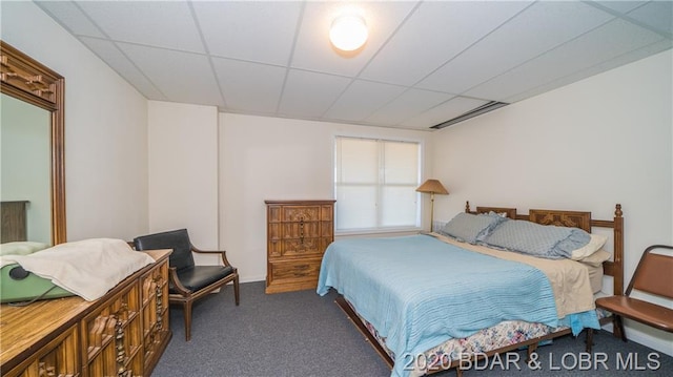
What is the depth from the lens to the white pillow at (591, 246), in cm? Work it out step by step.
Edge pixels: (574, 260), (602, 235)
Real size across the line of sight ~ 33.1 cm
Apparent size = sqrt((602 - 574)**2 + (260 - 235)**2) = 38 px
Focal length ~ 240 px
Distance from the camera = focal length * real size / apparent size = 240 * 33.1 / 38 = 209.1 cm
